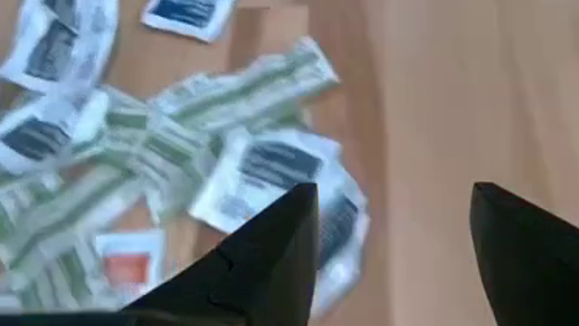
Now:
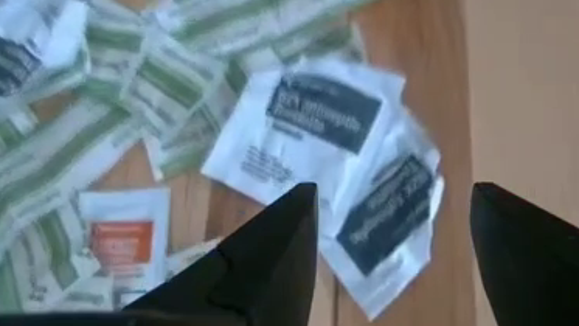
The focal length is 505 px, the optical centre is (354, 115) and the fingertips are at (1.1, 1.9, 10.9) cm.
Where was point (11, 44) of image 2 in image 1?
[48, 125]
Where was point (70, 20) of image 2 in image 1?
[95, 107]
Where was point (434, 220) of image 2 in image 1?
[362, 246]
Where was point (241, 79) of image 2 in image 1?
[221, 148]
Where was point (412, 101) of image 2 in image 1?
[345, 161]
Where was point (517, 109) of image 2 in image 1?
[422, 166]
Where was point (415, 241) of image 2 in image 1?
[348, 262]
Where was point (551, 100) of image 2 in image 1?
[446, 158]
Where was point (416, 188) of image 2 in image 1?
[348, 221]
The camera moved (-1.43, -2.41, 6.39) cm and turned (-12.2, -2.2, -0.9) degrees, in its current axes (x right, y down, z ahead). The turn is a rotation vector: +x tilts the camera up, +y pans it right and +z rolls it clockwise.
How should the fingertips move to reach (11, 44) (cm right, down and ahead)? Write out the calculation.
In image 1: (48, 125)
Lens distortion: small
With the camera's turn undone = (48, 125) rotated by (12.2, 2.2, 0.9) degrees = (69, 13)
Disparity in x = 69 - 11 = 58 px
Pixels from centre = 69 - 354 = -285 px
Depth = (focal length * move right - pixels from centre * move ahead) / disparity = (505 * (-1.43) - (-285) * 6.39) / 58 = (-722.15 - (-1821.15)) / 58 = 1099 / 58 = 18.9 cm
Right of the camera: about -13.0 cm
Down from the camera: about -2.7 cm
From the fingertips = (right, down, depth) - fingertips = (-13.0, -2.7, 18.9) - (1.1, 1.9, 10.9) = (-14.1, -4.6, 8.0) cm
Between the fingers? no
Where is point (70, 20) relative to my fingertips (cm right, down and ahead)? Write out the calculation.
In image 1: (95, 107)
Lens distortion: small
With the camera's turn undone = (95, 107) rotated by (12.2, 2.2, 0.9) degrees = (113, -5)
Disparity in x = 113 - 70 = 43 px
Pixels from centre = 113 - 354 = -241 px
Depth = (focal length * move right - pixels from centre * move ahead) / disparity = (505 * (-1.43) - (-241) * 6.39) / 43 = (-722.15 - (-1539.99)) / 43 = 817.84 / 43 = 19.0 cm
Right of the camera = (x - centre x) * depth / focal length = (70 - 354) * 19.0 / 505 = -10.7 cm
Down from the camera = (y - centre y) * depth / focal length = (20 - 115) * 19.0 / 505 = -3.6 cm
From the fingertips = (right, down, depth) - fingertips = (-10.7, -3.6, 19.0) - (1.1, 1.9, 10.9) = (-11.8, -5.5, 8.1) cm
Between the fingers? no
